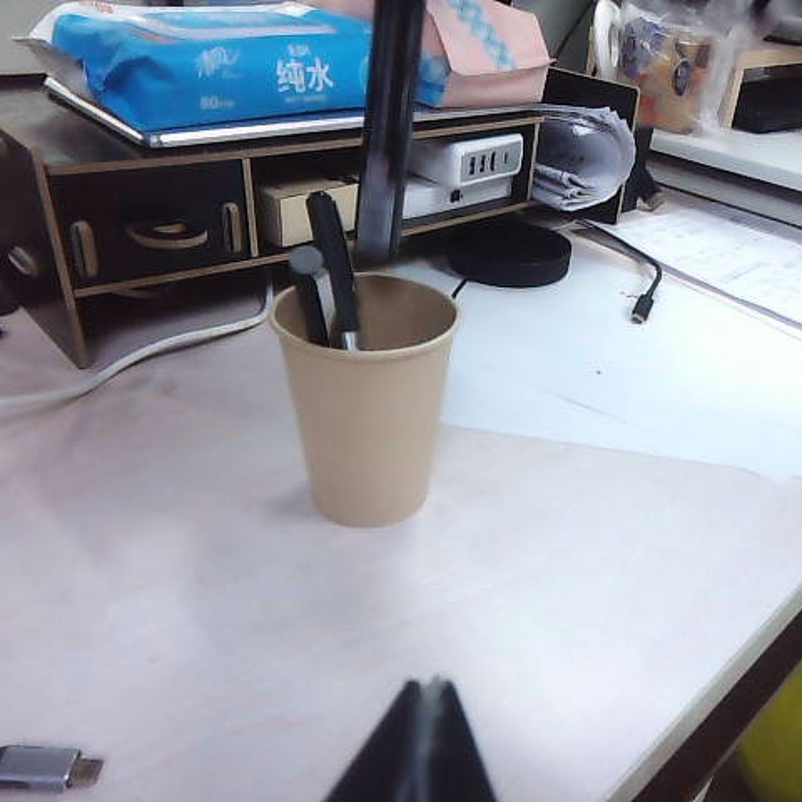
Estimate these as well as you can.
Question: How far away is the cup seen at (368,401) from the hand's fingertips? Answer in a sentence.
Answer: The gap from the gripper tips to the cup seen at (368,401) is around 207 mm.

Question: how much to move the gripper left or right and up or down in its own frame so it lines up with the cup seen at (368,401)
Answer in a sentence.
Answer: Aligning the claw with the cup seen at (368,401) in the gripper's own frame takes 46 mm left and 62 mm down.

